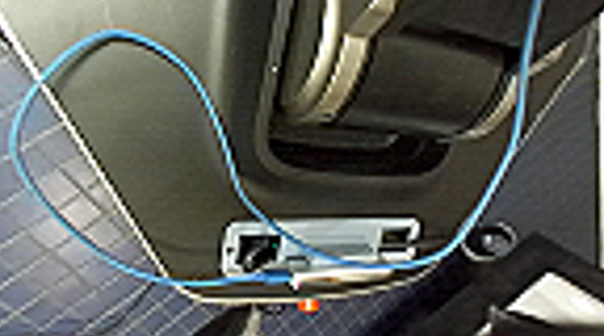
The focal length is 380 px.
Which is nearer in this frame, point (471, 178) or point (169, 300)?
point (471, 178)

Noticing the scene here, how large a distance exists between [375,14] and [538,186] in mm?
1062

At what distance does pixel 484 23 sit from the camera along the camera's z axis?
0.792 feet

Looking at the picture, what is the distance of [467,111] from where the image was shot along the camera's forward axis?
288 mm

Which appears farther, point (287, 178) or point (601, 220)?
point (601, 220)

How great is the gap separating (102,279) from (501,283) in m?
0.801

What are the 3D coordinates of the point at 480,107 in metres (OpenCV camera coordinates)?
(0.136, -0.046, 0.289)

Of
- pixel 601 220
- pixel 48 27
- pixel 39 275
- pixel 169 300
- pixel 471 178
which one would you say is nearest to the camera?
pixel 48 27

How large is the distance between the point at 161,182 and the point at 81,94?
80 mm

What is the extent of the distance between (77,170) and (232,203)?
1.221 ft

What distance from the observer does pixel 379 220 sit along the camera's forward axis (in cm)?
38.3

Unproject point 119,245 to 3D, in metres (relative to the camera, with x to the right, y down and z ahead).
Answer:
(-0.307, 0.131, 0.624)

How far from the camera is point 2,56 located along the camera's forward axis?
478 mm

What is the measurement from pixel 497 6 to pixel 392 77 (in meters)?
0.072

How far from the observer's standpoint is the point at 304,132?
36.3cm

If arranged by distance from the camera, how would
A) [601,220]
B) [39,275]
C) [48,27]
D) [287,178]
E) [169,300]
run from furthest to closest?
[601,220]
[169,300]
[39,275]
[287,178]
[48,27]

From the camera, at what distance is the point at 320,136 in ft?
1.233

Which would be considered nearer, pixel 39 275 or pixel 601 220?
pixel 39 275

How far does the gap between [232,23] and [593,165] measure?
129.0 centimetres

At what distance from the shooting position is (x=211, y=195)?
0.994 ft

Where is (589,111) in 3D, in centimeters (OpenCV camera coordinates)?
(79.3, -15.6, 104.5)

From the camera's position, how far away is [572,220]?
3.966ft

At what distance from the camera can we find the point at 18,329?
23.39 inches
